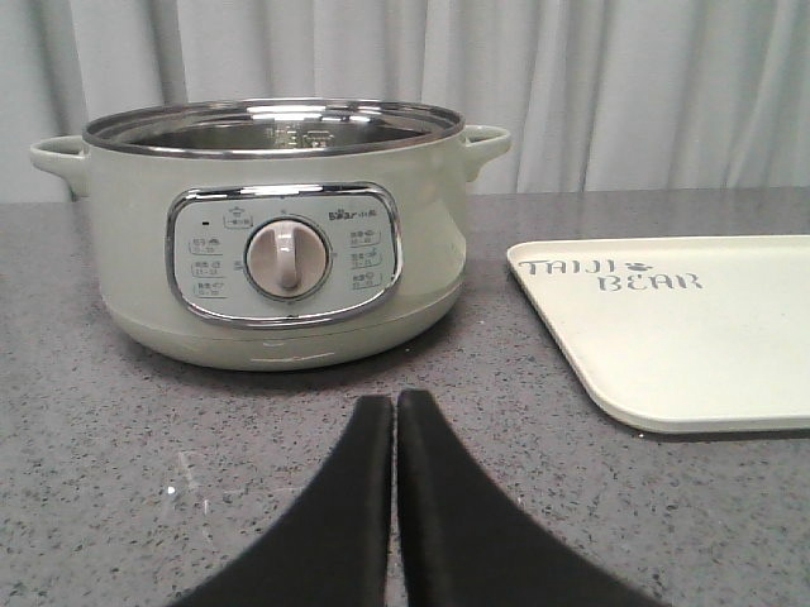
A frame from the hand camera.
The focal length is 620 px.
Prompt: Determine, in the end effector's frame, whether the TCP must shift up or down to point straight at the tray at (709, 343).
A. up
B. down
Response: B. down

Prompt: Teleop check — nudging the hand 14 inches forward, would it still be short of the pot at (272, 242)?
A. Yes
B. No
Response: B. No

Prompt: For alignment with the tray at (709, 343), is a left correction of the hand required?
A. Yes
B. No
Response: B. No

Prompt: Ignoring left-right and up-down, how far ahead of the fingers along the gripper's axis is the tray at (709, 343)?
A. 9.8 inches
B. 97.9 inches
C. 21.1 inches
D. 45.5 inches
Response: A. 9.8 inches

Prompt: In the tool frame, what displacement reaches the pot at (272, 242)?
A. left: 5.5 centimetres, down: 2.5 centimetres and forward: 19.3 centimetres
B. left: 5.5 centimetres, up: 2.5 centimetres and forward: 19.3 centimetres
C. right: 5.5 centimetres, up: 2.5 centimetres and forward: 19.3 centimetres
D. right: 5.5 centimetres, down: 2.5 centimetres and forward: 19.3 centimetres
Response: A. left: 5.5 centimetres, down: 2.5 centimetres and forward: 19.3 centimetres

